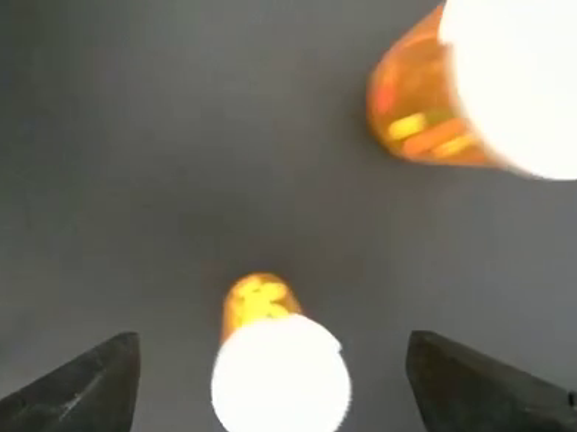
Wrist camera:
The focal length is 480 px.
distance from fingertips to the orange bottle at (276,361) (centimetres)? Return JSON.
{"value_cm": 2.0}
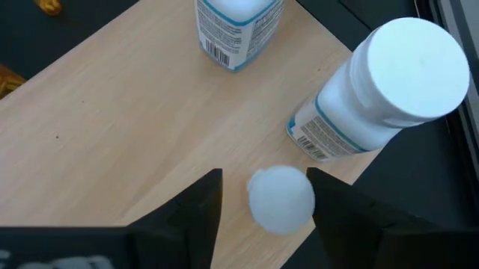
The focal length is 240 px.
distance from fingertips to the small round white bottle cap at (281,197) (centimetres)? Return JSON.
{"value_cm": 2.1}
